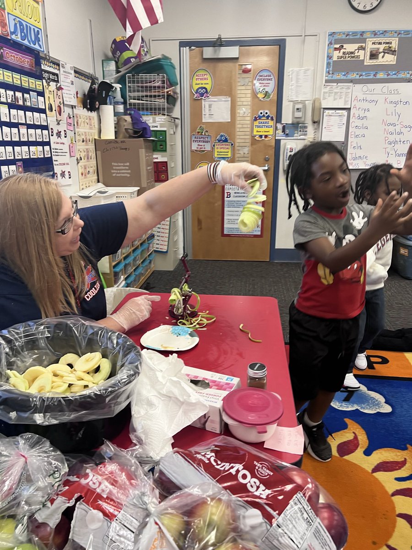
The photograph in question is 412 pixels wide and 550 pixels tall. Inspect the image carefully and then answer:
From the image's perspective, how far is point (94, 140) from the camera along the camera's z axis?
326cm

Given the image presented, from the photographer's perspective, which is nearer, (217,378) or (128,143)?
(217,378)

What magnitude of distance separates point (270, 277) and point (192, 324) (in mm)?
2728

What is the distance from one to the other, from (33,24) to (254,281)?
2618 mm

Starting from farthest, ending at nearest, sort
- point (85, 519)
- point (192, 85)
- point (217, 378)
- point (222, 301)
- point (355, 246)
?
point (192, 85) > point (222, 301) > point (355, 246) > point (217, 378) > point (85, 519)

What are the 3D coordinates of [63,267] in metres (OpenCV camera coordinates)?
(-0.41, -0.02, 1.13)

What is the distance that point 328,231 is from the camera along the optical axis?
1.34m

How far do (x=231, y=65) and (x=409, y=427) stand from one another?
3.56m

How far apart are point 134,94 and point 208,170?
8.69ft

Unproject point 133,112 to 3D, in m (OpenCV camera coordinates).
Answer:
(-0.64, -1.42, 3.41)

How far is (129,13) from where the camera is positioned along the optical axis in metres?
2.76

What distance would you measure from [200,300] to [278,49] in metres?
3.35

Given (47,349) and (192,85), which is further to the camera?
(192,85)

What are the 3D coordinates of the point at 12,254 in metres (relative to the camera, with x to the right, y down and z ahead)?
(-0.51, -0.05, 1.02)

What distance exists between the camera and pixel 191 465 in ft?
1.82

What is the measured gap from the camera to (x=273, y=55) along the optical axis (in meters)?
3.80

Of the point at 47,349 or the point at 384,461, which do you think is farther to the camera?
the point at 384,461

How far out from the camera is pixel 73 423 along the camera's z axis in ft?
2.03

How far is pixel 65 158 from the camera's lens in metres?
2.75

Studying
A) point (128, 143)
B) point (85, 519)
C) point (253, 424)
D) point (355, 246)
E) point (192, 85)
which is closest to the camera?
point (85, 519)

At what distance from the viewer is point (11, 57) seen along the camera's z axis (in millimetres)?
2068

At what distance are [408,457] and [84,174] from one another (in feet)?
9.23

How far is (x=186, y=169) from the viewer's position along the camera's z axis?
4234mm
